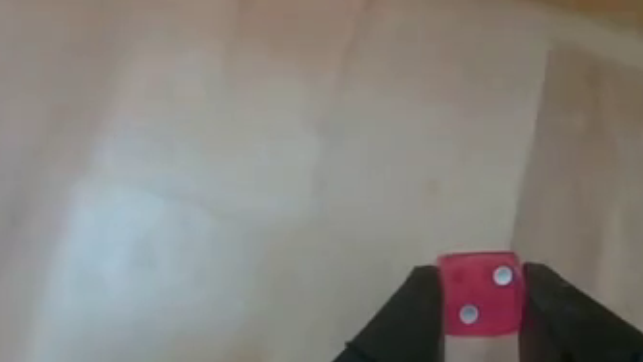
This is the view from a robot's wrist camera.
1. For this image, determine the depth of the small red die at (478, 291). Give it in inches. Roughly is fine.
Close to 4 inches.
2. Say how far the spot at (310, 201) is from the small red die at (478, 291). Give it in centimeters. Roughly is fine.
Around 4 centimeters.
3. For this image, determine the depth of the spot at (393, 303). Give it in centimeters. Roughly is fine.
The depth is 9 centimeters.
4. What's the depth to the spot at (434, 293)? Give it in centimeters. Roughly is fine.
Estimated at 9 centimeters.
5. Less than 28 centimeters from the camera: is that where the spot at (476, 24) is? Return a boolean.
true
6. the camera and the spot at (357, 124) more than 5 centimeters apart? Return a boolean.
true
